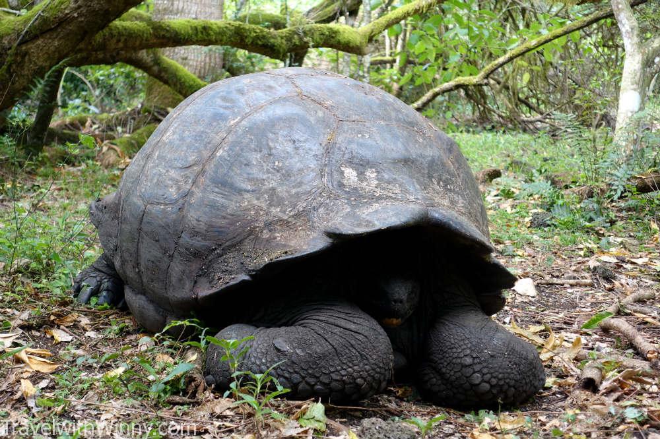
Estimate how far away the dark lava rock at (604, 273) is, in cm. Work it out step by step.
Edges: (591, 268), (615, 277)
True size ≈ 18.6 cm
Size in pixels = √((615 - 591)² + (277 - 268)²) = 26 px
Focal length ≈ 640 px
Depth = focal length × true size / size in pixels = 640 × 18.6 / 26 = 457.8 cm
